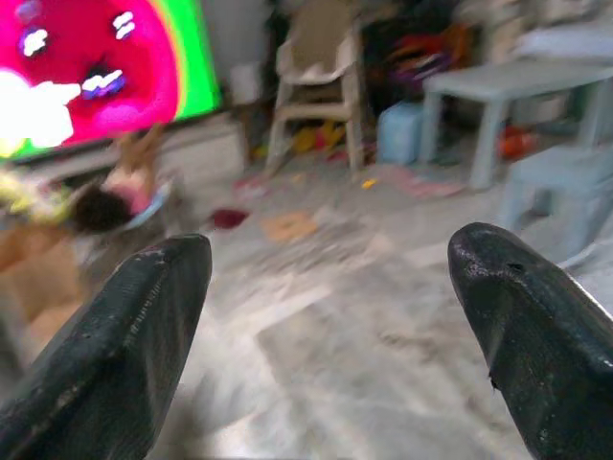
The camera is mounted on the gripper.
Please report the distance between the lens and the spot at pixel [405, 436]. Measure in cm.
86.6 centimetres
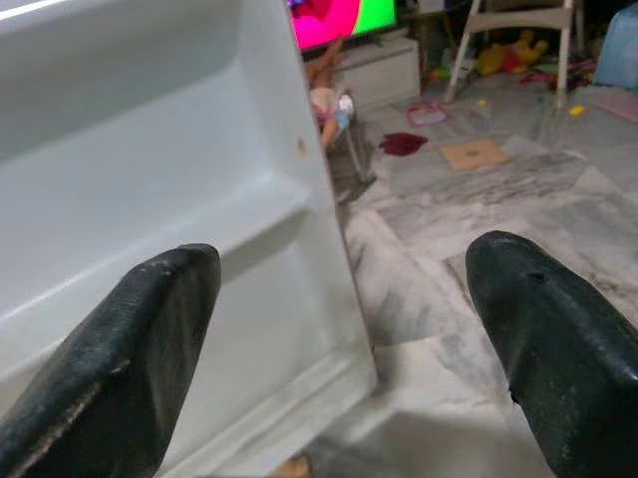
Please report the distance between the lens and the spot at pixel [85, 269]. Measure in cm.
37.2 centimetres
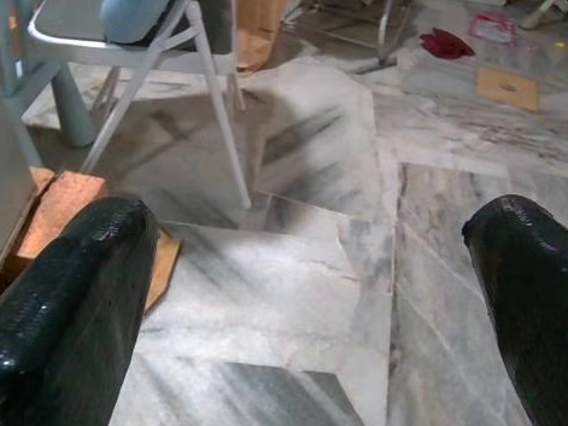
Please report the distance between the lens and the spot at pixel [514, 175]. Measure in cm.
134.3 centimetres
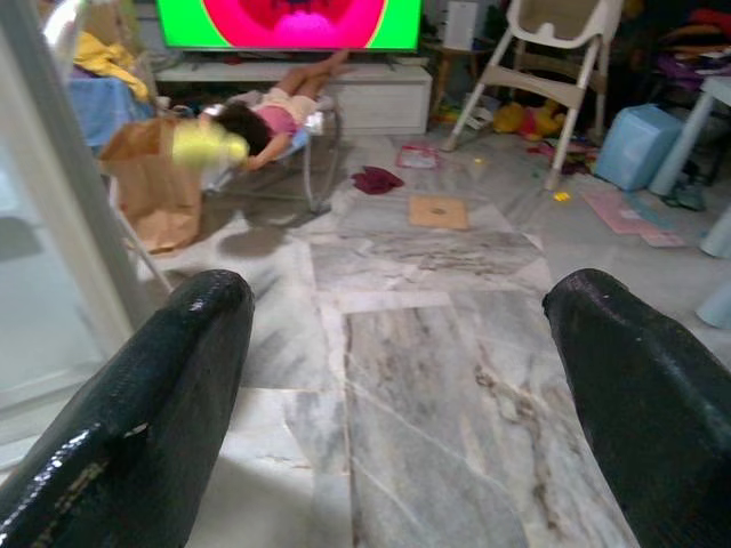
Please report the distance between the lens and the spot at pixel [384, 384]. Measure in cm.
104.9 centimetres
